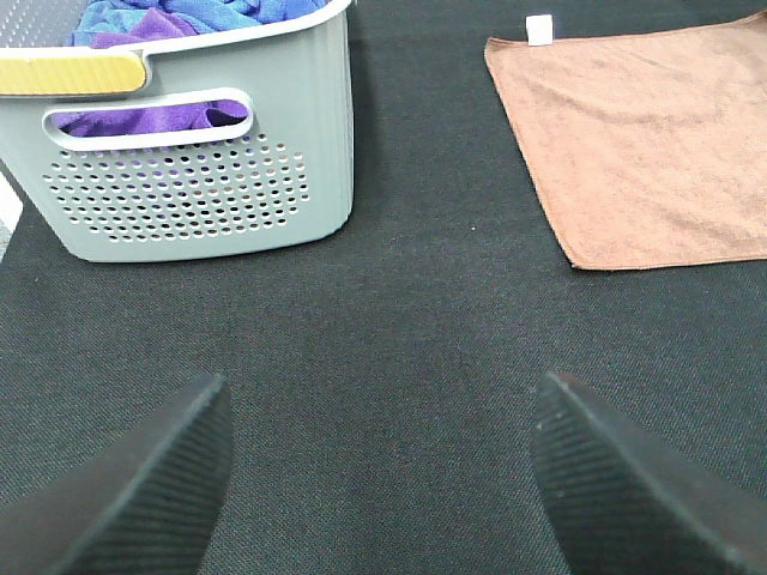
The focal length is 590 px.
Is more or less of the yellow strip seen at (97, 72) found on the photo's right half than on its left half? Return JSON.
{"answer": "less"}
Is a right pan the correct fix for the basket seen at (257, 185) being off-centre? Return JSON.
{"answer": "no"}
